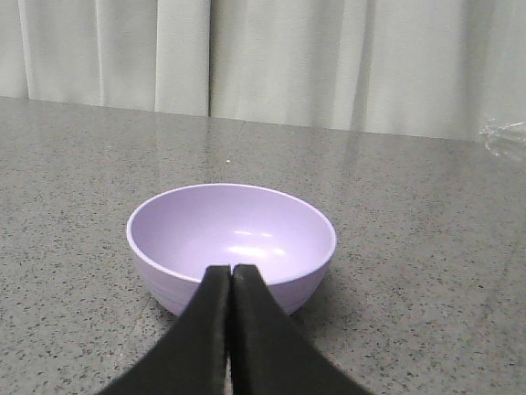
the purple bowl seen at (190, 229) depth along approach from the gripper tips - 8.1in
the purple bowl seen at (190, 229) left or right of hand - Left
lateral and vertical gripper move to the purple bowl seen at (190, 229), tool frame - Left: 1.1in; down: 3.3in
